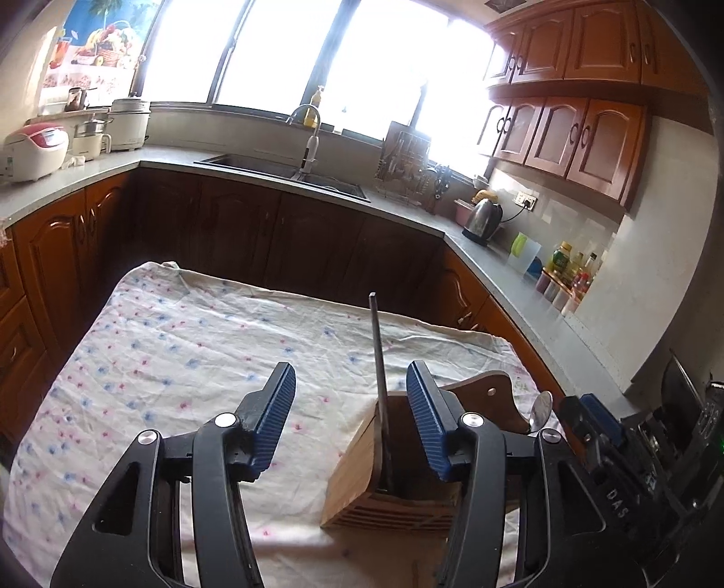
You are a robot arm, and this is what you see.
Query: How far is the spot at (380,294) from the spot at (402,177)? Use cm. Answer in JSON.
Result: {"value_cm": 64.7}
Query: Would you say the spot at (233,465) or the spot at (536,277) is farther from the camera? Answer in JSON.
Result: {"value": "spot at (536,277)"}
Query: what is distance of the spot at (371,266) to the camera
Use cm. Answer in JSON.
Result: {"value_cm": 122.4}
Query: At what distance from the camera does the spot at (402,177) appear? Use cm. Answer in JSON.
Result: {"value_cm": 137.8}
